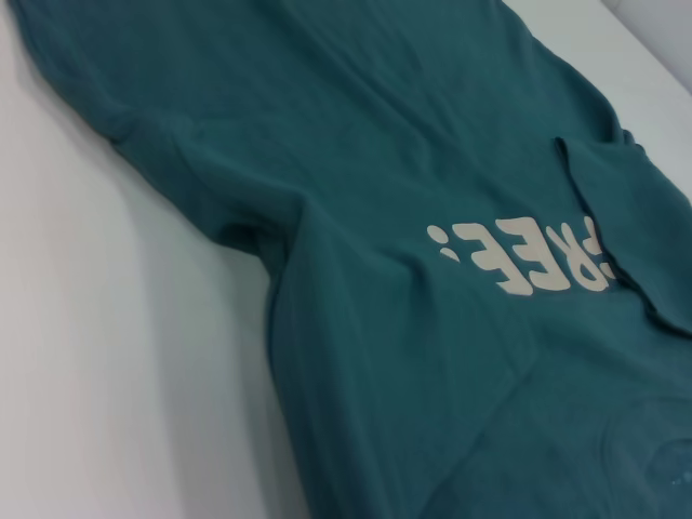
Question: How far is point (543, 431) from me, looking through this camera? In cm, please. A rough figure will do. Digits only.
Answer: 29

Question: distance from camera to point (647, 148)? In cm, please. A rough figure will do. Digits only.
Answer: 63

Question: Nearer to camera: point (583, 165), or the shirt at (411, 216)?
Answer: shirt at (411, 216)

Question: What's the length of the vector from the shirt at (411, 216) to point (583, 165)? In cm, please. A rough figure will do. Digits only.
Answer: 22

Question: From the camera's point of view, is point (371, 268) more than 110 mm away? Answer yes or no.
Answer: Yes.

